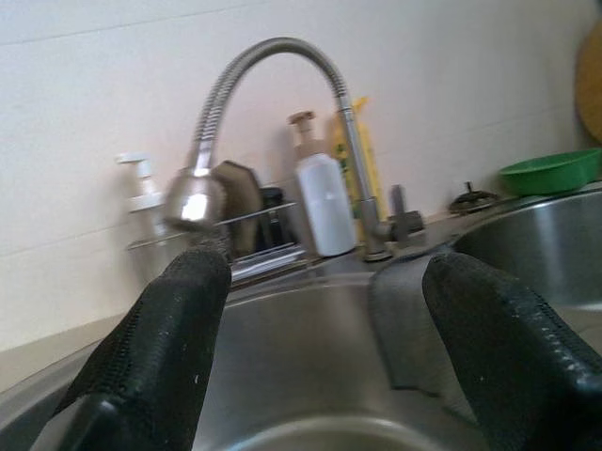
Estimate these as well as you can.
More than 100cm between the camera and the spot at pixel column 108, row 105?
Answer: No.
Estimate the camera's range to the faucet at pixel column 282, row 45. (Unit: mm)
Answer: About 366mm.
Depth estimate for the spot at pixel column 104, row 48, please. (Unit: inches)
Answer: About 18.6in.
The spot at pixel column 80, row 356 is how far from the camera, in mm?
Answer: About 371mm.
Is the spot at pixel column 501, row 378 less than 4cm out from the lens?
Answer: No.
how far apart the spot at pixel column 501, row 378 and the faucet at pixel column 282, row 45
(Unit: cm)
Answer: About 36.2cm.
